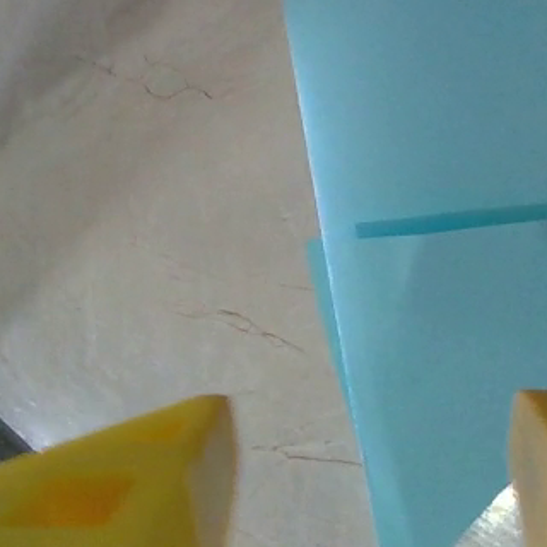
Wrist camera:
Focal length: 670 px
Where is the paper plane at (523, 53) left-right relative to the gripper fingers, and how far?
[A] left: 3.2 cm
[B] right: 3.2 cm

B

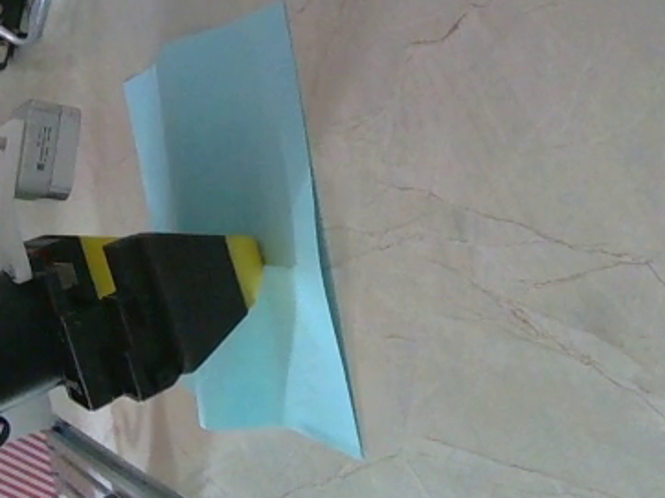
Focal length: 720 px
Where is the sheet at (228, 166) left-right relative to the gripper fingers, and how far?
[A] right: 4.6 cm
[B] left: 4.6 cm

B

